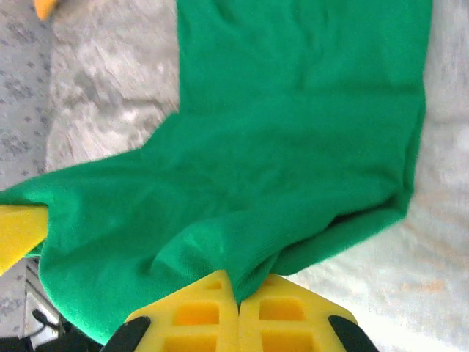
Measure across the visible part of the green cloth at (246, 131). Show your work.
Real size ≈ 25.3 cm
Opposite edges: (48, 230), (427, 42)
Size in the image = √((427 − 48)² + (230 − 42)²) = 423 px
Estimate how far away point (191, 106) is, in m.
0.291
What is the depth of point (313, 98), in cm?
21.2
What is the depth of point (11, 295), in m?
0.615
